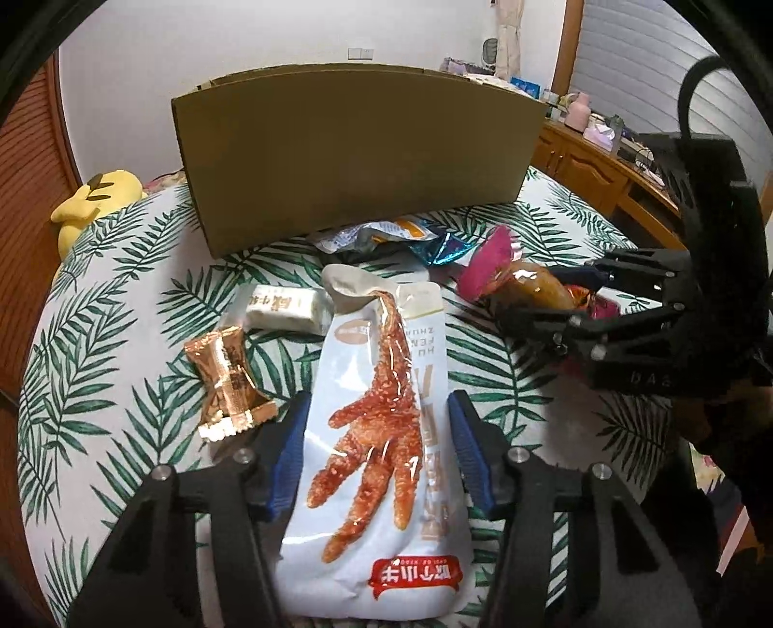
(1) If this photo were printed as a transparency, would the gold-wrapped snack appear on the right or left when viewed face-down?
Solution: right
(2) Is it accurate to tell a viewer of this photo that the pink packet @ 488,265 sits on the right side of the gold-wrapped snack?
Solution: yes
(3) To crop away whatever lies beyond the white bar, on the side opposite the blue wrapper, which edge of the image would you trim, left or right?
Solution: left
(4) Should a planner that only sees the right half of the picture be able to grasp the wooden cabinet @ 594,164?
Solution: yes
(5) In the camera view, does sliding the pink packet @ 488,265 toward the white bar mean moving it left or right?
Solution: left
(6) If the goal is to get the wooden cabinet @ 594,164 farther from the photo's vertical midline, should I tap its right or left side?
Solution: left
